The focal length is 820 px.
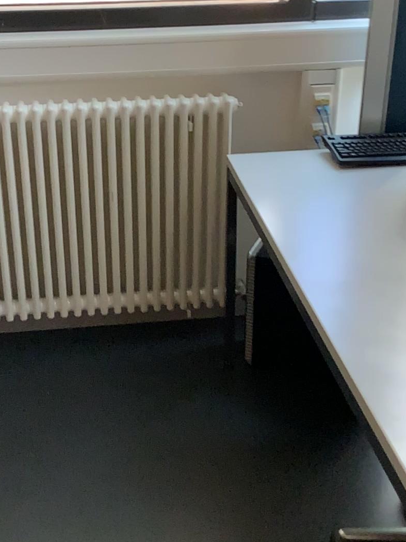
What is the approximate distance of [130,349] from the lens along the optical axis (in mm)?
2822

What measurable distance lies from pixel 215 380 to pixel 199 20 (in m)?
1.14

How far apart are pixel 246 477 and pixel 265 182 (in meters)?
0.79

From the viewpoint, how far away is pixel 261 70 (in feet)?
8.50

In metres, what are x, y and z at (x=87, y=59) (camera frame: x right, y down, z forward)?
(-0.35, -0.65, 2.47)

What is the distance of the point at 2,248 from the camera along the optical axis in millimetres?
2687

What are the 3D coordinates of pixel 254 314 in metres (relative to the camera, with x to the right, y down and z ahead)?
(0.16, 0.14, 2.69)

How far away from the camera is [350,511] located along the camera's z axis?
2174mm

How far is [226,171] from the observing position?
8.69ft

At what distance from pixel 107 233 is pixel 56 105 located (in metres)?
0.46

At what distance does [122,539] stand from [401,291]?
3.05 feet

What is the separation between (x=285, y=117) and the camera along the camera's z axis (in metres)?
2.71

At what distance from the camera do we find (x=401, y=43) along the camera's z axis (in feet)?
7.71

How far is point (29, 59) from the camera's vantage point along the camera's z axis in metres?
2.46

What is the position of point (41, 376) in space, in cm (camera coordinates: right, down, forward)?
(-53, 34, 267)

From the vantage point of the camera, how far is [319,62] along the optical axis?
261cm
